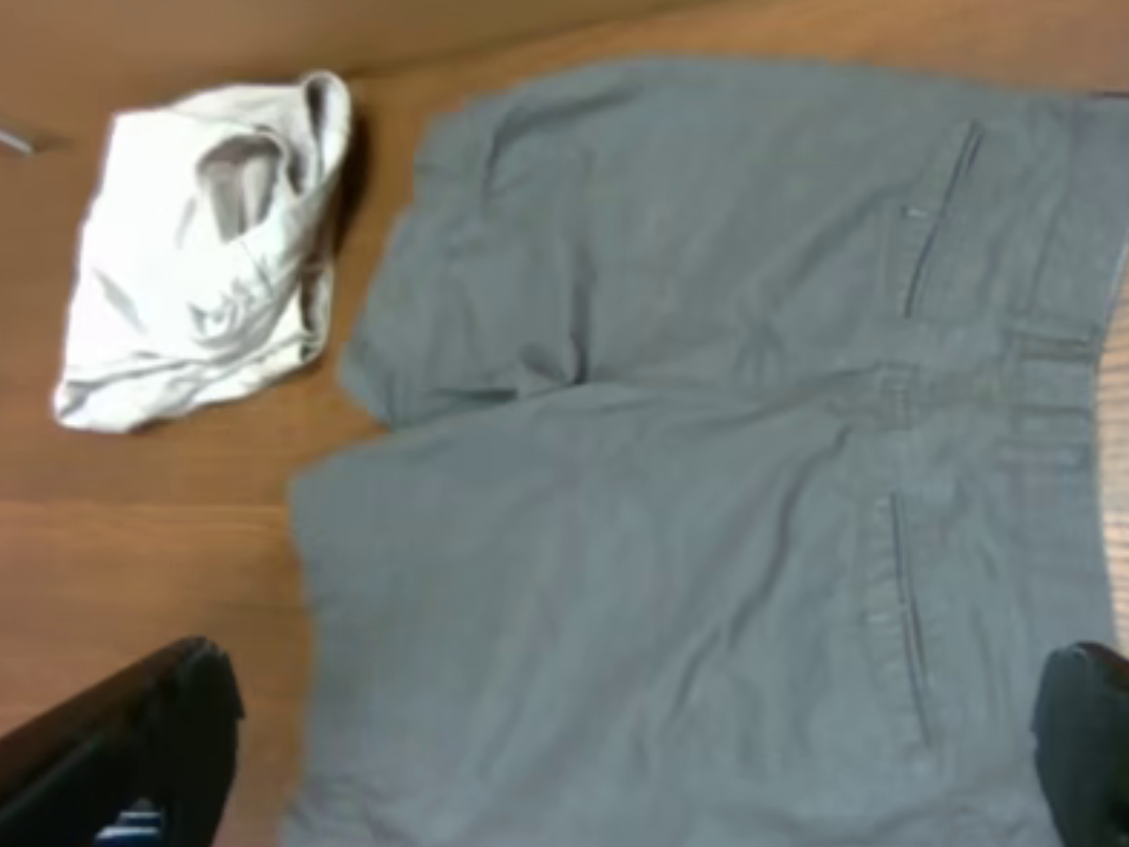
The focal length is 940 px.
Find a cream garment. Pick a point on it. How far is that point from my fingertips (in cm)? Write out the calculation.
Where the fingertips would meet: pixel (633, 691), depth ~ 9.5 cm
Cream garment: pixel (199, 305), depth ~ 69.8 cm
Ahead = object depth - fingertip depth = 69.8 - 9.5 = 60.3 cm
Right of the fingertips ~ -32.7 cm
Down from the fingertips ~ -6.8 cm
Total distance = sqrt(ahead**2 + right**2 + down**2) = sqrt(60.3**2 + (-32.7)**2 + (-6.8)**2) = 68.9 cm
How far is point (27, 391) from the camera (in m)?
0.87
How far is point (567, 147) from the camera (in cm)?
70.3
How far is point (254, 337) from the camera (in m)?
0.72
